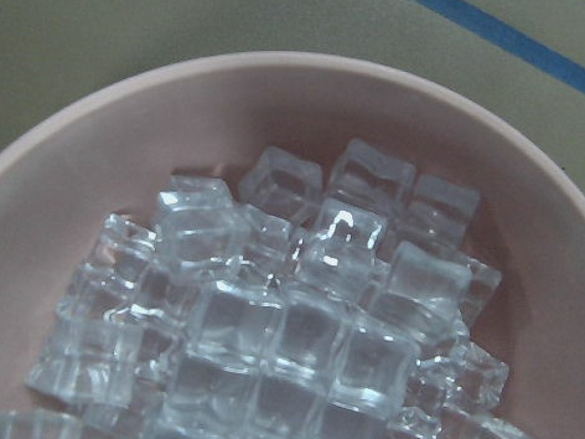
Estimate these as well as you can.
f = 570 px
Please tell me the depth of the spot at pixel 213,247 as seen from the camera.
Around 18.6 centimeters
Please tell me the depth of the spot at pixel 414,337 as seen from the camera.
Around 18.6 centimeters
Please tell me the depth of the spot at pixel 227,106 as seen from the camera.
Around 16.1 centimeters
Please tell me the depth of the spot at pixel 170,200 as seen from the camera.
Around 17.7 centimeters
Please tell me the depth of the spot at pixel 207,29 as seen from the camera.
Around 23.4 centimeters
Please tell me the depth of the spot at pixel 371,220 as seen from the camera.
Around 18.4 centimeters
